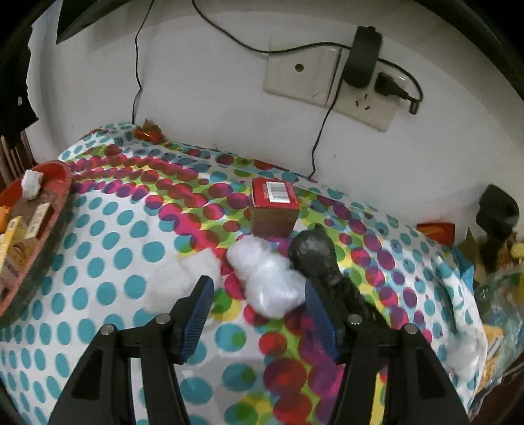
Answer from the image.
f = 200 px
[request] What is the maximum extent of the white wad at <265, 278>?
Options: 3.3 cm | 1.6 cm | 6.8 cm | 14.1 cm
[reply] 6.8 cm
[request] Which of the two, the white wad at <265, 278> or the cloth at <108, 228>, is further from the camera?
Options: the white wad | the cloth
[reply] the cloth
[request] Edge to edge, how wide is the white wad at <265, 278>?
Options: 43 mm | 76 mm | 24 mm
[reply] 43 mm
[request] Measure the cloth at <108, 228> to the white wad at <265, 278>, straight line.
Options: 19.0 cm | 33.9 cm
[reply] 19.0 cm
